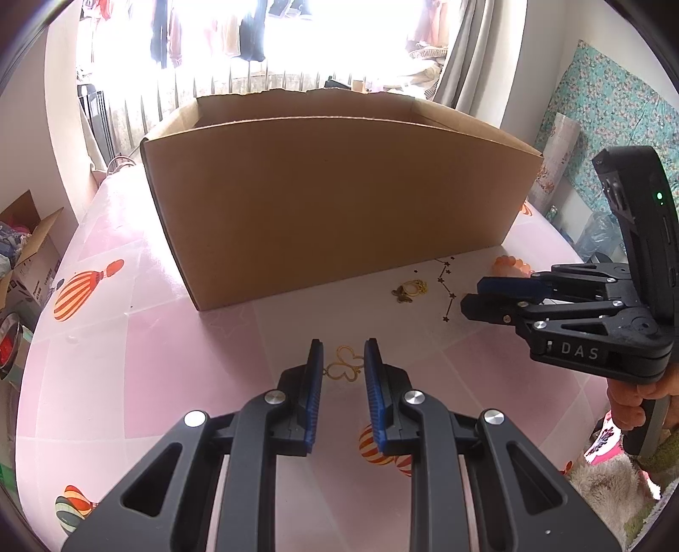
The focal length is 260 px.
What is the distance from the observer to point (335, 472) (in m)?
0.104

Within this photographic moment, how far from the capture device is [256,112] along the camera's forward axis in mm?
245

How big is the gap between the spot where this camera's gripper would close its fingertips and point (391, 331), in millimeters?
48

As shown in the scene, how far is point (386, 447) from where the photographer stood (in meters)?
0.067

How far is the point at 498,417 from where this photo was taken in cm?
6.3

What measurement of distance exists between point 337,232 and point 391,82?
1.860m

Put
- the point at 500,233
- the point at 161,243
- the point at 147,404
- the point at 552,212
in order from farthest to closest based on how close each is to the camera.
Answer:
the point at 552,212, the point at 500,233, the point at 161,243, the point at 147,404

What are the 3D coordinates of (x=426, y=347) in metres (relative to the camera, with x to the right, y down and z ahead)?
(0.056, 0.039, 0.159)

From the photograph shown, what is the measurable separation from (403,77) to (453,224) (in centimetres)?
182.6

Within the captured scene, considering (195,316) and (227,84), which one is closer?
(195,316)

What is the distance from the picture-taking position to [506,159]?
0.151 metres

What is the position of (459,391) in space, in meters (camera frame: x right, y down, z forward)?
(0.073, 0.064, 0.138)

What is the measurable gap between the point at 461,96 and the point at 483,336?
64.71 inches

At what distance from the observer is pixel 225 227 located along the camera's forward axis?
12.2cm

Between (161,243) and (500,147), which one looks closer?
(500,147)

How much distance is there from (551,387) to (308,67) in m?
2.489

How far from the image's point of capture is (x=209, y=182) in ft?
0.329

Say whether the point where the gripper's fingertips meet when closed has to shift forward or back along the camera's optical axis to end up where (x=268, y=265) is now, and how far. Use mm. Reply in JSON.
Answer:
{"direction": "forward", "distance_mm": 22}

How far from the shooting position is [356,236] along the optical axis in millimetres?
162

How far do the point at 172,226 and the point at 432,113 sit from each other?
0.339 metres

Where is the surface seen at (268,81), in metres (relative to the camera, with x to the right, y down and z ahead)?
(-0.588, -1.702, 1.618)

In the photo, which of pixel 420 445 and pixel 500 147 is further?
pixel 500 147

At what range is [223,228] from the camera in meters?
0.121

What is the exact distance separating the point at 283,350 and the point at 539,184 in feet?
6.250

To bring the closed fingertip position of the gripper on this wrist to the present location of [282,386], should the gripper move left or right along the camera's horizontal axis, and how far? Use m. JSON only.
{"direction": "left", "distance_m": 0.021}

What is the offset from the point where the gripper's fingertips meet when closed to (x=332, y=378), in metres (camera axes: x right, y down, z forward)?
(-0.004, 0.017, 0.009)

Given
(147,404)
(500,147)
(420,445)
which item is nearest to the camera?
(420,445)
